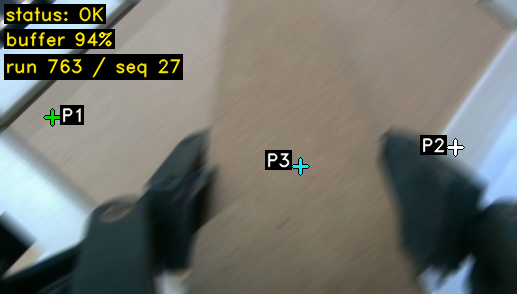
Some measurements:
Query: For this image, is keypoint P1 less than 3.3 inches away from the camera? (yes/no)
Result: No.
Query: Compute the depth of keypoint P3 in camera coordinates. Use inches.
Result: 3.5 inches.
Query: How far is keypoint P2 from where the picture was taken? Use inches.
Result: 6.5 inches.
